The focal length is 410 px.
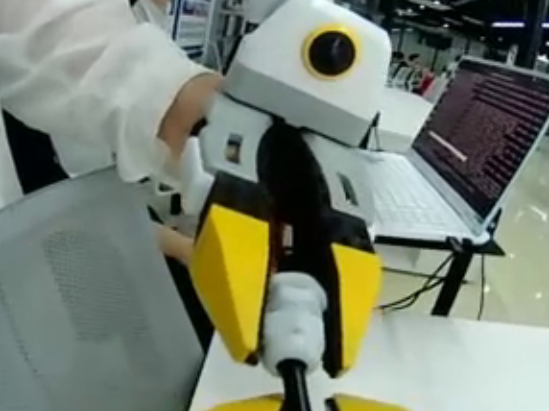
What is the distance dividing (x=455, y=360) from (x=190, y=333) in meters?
0.35

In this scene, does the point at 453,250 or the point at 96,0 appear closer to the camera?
the point at 96,0

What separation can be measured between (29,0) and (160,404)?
1.276 ft

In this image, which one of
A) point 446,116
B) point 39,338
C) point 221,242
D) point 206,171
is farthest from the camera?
point 446,116

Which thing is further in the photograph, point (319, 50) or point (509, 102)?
point (509, 102)

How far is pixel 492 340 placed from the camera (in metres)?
0.53

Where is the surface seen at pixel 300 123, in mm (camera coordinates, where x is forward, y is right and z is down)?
(202, 13, -41)

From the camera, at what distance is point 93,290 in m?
0.31

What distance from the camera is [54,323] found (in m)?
0.27

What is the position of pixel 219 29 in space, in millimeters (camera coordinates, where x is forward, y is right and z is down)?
(4042, -618, -1880)

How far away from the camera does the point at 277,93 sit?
0.628ft

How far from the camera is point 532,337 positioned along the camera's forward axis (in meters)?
0.54

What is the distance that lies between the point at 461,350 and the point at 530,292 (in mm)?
2112

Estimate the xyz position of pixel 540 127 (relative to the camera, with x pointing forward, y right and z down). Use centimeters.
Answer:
(43.0, 33.6, -10.3)

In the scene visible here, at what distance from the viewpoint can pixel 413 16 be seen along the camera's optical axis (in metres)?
4.67

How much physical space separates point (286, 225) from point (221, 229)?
0.06 meters

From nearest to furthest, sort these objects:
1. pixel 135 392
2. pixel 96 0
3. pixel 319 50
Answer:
pixel 319 50 < pixel 96 0 < pixel 135 392

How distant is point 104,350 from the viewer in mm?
309

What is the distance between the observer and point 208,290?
0.13m

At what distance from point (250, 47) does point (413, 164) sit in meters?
0.62

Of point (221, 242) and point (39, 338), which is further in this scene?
point (39, 338)

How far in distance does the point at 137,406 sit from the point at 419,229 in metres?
0.39

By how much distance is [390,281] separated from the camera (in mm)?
1953
